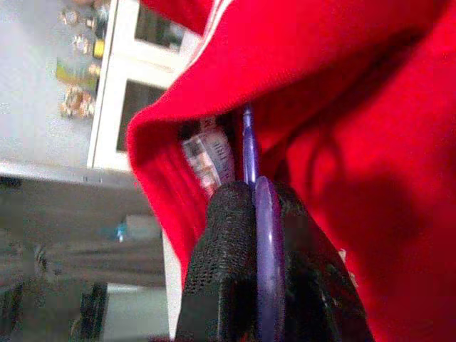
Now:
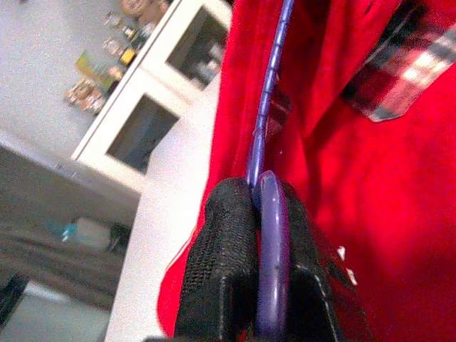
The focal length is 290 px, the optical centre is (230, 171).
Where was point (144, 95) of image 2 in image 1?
[128, 81]
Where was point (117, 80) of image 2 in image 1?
[98, 76]
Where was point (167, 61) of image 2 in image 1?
[136, 37]
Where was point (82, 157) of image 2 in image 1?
[96, 161]
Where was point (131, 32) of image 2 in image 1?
[92, 22]
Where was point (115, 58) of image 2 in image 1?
[89, 56]
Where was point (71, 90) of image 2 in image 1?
[64, 103]
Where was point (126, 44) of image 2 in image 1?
[93, 37]
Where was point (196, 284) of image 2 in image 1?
on the gripper
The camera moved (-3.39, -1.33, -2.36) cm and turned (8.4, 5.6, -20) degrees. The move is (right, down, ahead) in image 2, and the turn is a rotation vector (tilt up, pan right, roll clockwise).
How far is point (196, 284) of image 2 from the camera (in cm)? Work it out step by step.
Match in image 1: it moves with the camera, so can't triangulate
Estimated depth ≈ 6.0 cm
